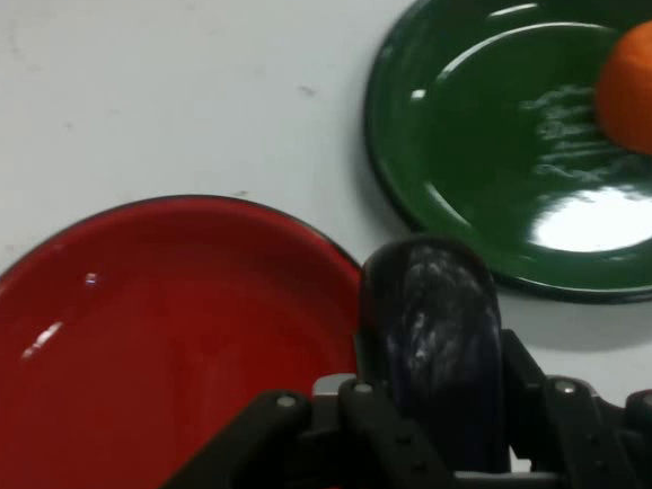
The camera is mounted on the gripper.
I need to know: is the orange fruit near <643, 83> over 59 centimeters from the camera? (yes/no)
No.
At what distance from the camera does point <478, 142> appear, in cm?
38.1
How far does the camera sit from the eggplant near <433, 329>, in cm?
15.5
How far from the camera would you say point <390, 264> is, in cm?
16.6
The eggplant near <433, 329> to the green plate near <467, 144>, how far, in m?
0.244
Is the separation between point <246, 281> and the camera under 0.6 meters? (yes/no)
Yes.
